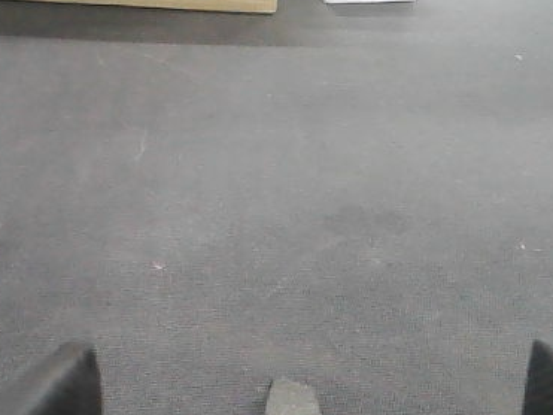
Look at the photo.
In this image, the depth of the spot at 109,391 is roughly 17 in.
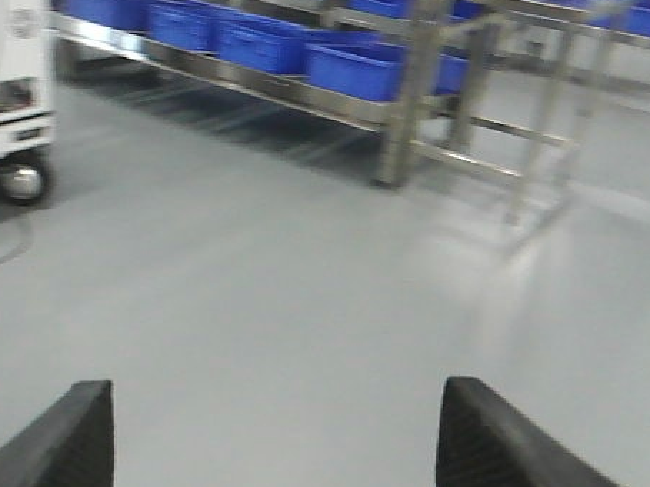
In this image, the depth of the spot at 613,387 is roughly 75 in.
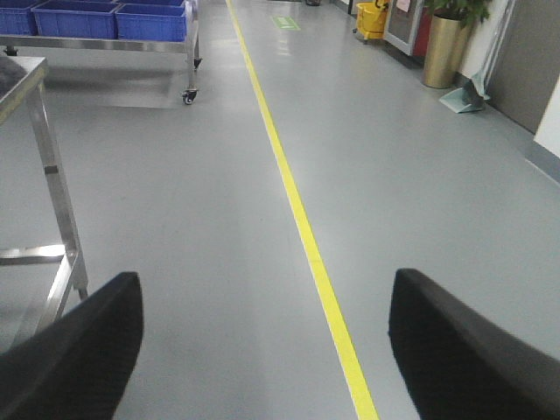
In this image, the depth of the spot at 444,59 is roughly 136 in.
